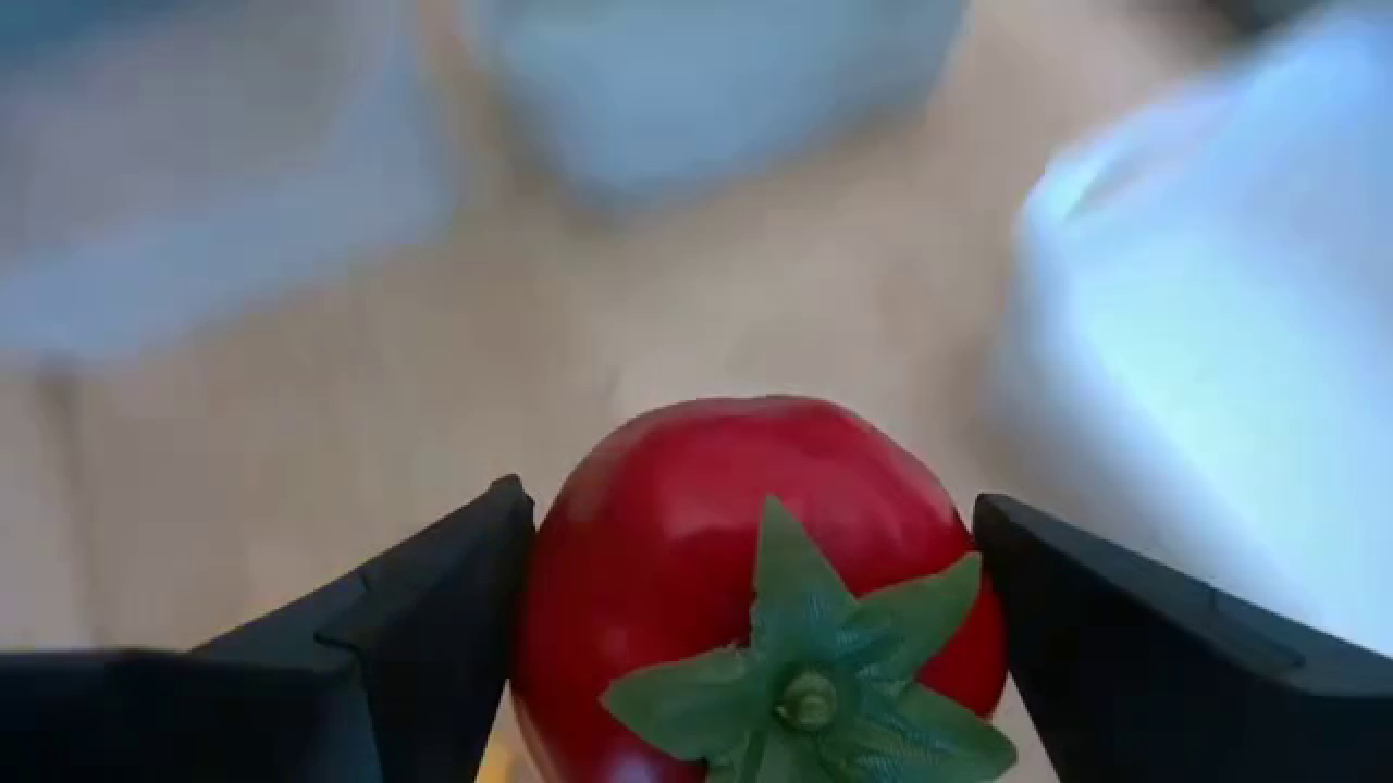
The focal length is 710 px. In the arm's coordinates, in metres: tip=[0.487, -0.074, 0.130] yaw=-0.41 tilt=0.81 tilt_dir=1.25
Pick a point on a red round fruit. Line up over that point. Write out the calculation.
Red round fruit: at (640, 594)
Going straight down, the gripper lands at: (770, 517)
Error right in the image ≈ -0.015 m
Error up in the image ≈ -0.016 m
Image right, in the arm's axes = (cos(yaw), sin(yaw)) = (cos(-0.41), sin(-0.41)) = (0.917, -0.399)
Image up, in the arm's axes = (-sin(yaw), cos(yaw)) = (0.399, 0.917)
Move = error right * image right + error up * image up = -0.015 * (0.917, -0.399) + (-0.016) * (0.399, 0.917) = (-0.020, -0.009) m
New position = tip + move = (0.487, -0.074) + (-0.020, -0.009) = (0.467, -0.083) m
Distance to move = sqrt((-0.020)^2 + (-0.009)^2) = 0.022 m
Lined up already (within 0.02 m)? 0.022 >= 0.02, so no
